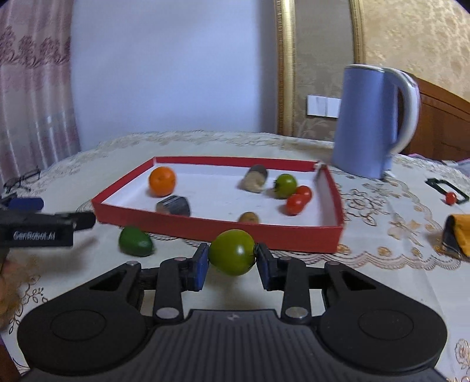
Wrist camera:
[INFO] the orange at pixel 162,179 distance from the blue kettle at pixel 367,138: 15.3 inches
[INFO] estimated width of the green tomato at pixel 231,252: 1.1 inches
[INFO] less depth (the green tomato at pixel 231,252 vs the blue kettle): the green tomato
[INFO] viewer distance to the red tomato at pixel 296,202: 10.8 inches
